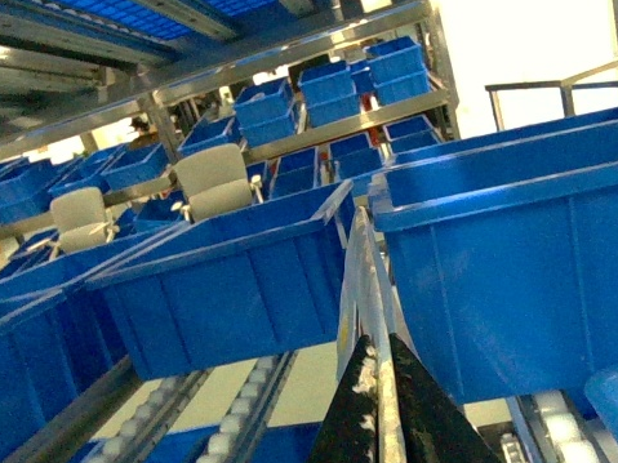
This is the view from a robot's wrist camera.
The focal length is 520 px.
Need to know the nearer one: point (501, 372) or point (226, 303).
Answer:
Point (501, 372).
What is the depth value of point (481, 443)? No need to be exact.
Answer:
69 millimetres.
Tell me the distance from the viewpoint to point (67, 295). No need to be exact.
Answer:
724 millimetres.
